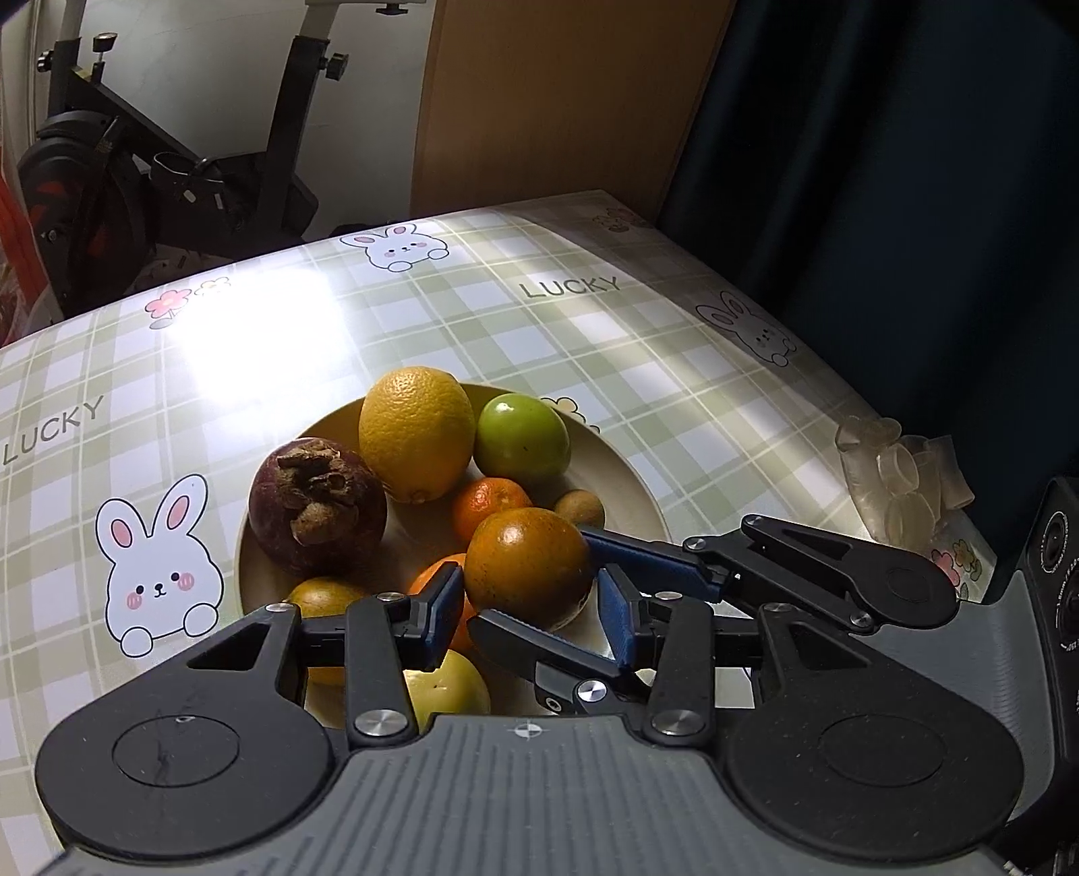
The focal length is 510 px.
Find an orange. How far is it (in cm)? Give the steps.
Location: (481, 497)
Opposite edges: (452, 522), (517, 484)
Apparent size = sqrt((517 - 452)**2 + (522 - 484)**2) = 75 px
Physical size ~ 3.3 cm
Depth = focal length * physical size / apparent size = 510 * 3.3 / 75 = 22.4 cm
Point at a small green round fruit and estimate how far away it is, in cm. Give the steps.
Location: (522, 442)
Opposite edges: (477, 428), (570, 450)
Apparent size = sqrt((570 - 477)**2 + (450 - 428)**2) = 96 px
Physical size ~ 4.5 cm
Depth = focal length * physical size / apparent size = 510 * 4.5 / 96 = 23.9 cm
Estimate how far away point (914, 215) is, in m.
0.31
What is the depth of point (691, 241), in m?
0.57
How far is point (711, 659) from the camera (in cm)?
7.6
